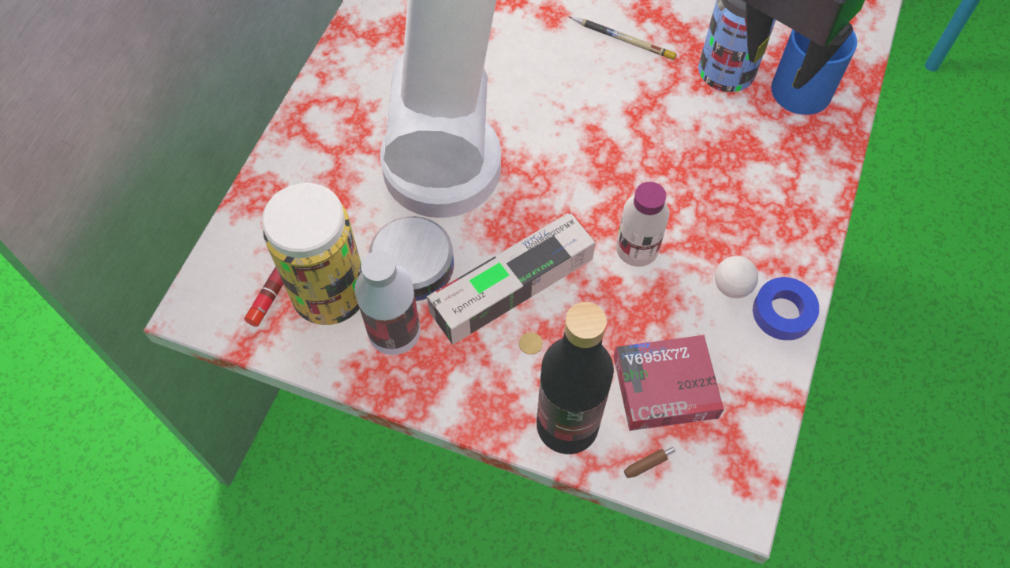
Less than 0.4 m from the camera: is that where the ball seen at (736, 277) is? Write 1 for yes and 0 for no.
Answer: 0
What's the spatial distance between the bottle seen at (643, 225) and the box seen at (510, 278)?
Answer: About 0.139 m.
what is distance of the bottle seen at (643, 225) to the camera
Answer: About 0.918 m.
